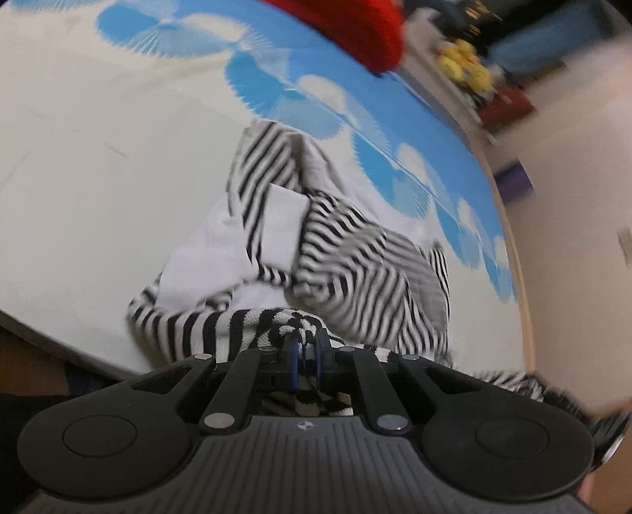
Q: depth of the spot at pixel column 157, row 174
Measure in centimeters.
A: 27.4 centimeters
Q: How far off is the spot at pixel column 476, row 320 from the spot at pixel column 512, row 288, in centimeters?
A: 48.9 centimeters
Q: Is the spot at pixel column 180, row 403 less than 2.7 centimeters from the camera? Yes or no?
A: no
Q: Tell me how far into the scene the spot at pixel column 476, row 320 sits, measured from the camera. Measure in centimeters.
A: 64.0 centimeters
